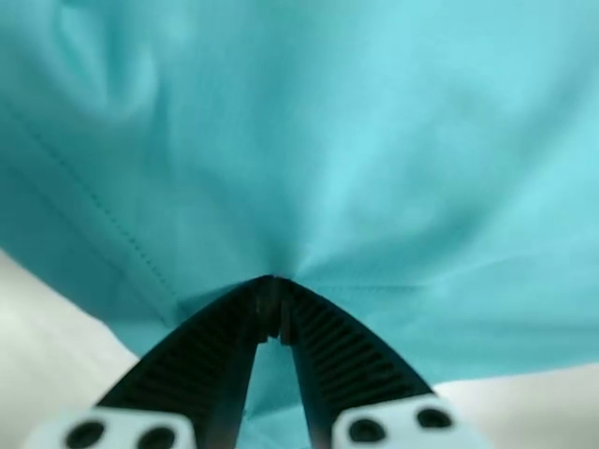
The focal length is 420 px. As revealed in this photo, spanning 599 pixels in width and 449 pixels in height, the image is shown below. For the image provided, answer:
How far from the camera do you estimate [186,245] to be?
13.1 cm

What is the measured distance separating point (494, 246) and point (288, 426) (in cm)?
9.8

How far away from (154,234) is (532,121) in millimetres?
110

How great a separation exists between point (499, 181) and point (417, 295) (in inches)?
1.83

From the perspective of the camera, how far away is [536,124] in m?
0.114

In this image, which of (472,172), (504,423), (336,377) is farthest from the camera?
(504,423)

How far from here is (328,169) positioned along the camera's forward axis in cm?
11.9

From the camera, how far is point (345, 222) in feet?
0.424

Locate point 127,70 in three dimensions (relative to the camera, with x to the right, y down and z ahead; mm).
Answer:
(-38, -35, 101)

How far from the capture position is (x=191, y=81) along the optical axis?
0.338 ft

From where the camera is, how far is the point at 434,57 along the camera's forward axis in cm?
10.4

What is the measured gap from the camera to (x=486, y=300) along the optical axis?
0.487 ft

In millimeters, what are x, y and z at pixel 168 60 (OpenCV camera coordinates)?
(-28, -37, 99)

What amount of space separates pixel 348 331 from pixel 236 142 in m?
0.056

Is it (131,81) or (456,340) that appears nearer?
(131,81)

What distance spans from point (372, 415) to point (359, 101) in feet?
0.239

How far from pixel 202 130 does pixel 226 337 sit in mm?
52

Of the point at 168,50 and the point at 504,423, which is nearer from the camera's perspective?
the point at 168,50

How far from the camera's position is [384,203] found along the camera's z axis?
12.7cm

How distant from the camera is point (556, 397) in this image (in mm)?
171

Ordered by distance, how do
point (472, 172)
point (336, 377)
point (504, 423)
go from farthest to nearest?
1. point (504, 423)
2. point (472, 172)
3. point (336, 377)

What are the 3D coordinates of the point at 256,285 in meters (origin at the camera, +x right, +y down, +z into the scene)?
(-0.010, 0.020, 0.125)

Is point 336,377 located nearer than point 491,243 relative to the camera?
Yes
